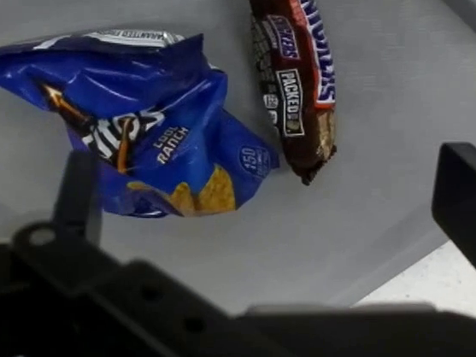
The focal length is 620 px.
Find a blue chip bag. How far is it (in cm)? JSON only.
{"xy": [128, 81], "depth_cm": 27.4}
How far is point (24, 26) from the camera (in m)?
0.340
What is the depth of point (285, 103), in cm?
32.7
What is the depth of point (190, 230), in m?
0.396
